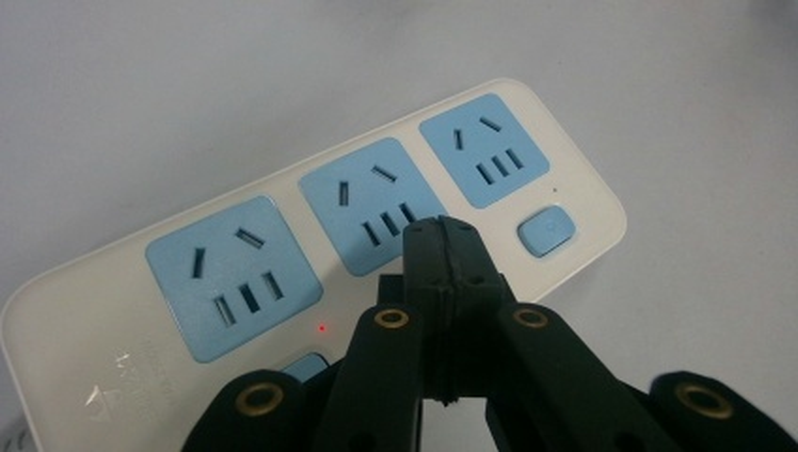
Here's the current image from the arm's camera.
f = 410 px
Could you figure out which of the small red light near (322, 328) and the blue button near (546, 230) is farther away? The blue button.
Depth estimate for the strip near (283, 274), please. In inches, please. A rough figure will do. 4in.
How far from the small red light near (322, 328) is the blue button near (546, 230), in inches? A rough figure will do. 3in.
